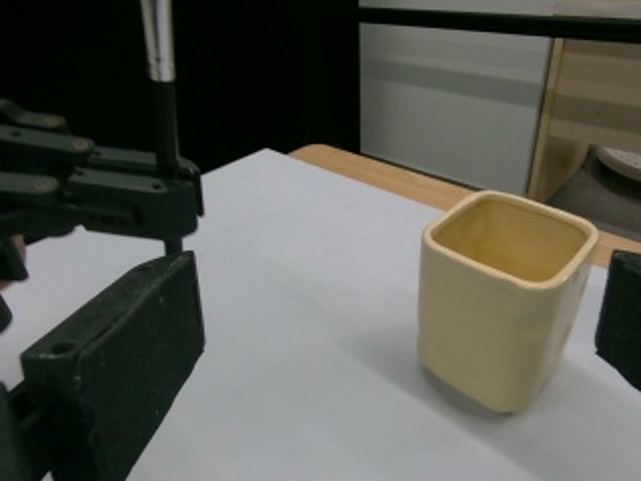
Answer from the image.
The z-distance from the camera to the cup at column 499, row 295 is 21 cm.
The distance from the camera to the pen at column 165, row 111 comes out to 14 cm.
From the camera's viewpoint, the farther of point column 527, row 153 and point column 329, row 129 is point column 329, row 129.
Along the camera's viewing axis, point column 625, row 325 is 8 cm out.
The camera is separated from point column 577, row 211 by 154 cm.
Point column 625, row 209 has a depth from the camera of 152 cm.
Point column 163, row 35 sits 13 cm from the camera.
